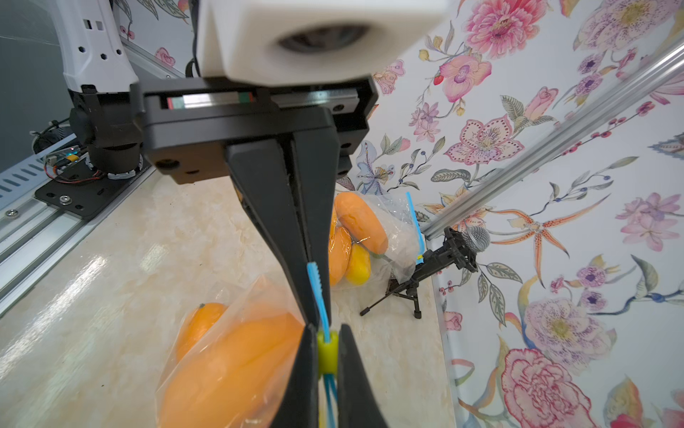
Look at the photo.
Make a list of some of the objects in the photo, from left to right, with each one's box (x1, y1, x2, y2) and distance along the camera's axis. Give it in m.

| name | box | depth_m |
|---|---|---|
| orange toy vegetable | [334, 192, 388, 254] | 0.479 |
| yellow toy fruit | [345, 243, 371, 285] | 0.457 |
| black mini tripod | [360, 227, 478, 319] | 0.455 |
| black microphone | [462, 226, 491, 253] | 0.470 |

